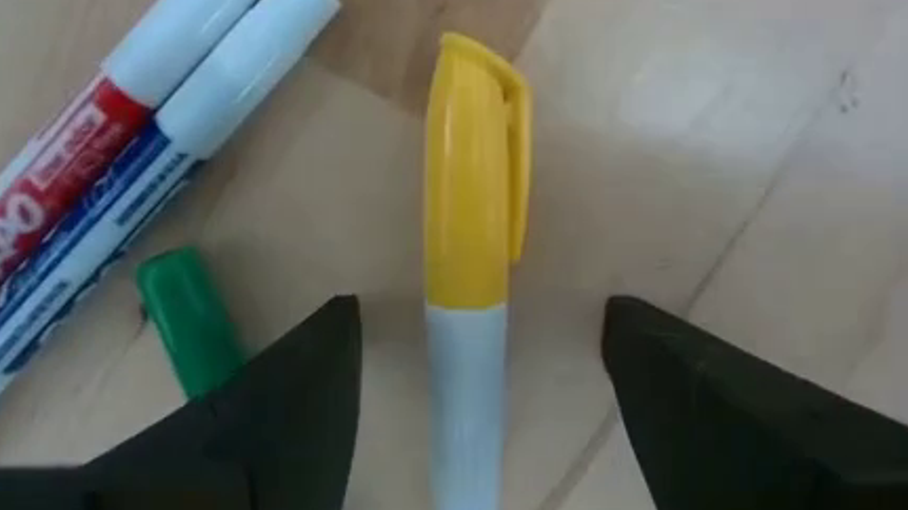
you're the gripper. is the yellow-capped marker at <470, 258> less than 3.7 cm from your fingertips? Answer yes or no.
yes
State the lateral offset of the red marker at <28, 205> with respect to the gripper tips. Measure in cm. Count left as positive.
6.6
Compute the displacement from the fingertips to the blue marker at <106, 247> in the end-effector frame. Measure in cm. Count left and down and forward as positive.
[5.6, -1.5, -0.6]
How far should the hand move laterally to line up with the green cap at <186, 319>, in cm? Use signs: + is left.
4.5
